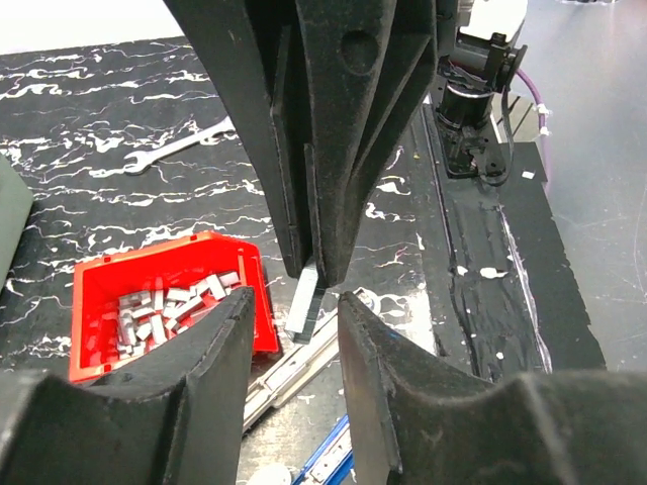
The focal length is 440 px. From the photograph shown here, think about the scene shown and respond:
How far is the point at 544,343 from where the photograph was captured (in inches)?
17.27

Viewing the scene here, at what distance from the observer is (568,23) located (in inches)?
26.88

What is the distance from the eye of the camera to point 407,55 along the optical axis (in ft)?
0.386

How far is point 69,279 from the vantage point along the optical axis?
503 mm

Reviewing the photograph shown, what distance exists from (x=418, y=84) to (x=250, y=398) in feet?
1.154

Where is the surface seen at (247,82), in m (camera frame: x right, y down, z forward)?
(-0.018, -0.037, 0.099)

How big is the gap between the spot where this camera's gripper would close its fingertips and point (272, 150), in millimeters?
57

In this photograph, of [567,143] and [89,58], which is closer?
[567,143]

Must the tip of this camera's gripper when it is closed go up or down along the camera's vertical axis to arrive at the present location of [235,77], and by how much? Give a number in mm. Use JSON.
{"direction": "up", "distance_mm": 57}

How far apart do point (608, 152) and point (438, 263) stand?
0.269 m

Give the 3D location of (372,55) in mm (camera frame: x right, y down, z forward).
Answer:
(10, -38, 89)

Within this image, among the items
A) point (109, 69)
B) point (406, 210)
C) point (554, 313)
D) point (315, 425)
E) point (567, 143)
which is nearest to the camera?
point (315, 425)

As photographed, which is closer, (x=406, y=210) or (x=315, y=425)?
(x=315, y=425)

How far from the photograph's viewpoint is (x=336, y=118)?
0.329 feet

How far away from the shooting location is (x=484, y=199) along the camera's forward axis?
53.0 cm

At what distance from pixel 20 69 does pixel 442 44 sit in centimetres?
83.3

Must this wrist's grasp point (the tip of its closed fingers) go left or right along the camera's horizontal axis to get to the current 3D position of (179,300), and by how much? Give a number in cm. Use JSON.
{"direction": "left", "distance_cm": 14.8}

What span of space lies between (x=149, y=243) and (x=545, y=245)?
18.06 inches

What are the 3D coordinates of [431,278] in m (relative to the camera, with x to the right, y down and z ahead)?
(0.117, 0.039, 0.484)

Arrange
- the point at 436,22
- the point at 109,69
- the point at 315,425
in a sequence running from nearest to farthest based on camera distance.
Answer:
the point at 436,22 → the point at 315,425 → the point at 109,69

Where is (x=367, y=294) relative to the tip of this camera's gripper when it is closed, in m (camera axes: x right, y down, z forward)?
(0.057, 0.037, 0.323)

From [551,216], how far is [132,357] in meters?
0.488

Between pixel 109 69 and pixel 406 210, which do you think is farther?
pixel 109 69

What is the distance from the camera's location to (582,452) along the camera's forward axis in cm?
3.1

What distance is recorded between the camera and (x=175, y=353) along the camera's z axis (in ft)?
0.287

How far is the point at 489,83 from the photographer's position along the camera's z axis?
494mm

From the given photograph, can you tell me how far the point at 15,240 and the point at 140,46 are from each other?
392 mm
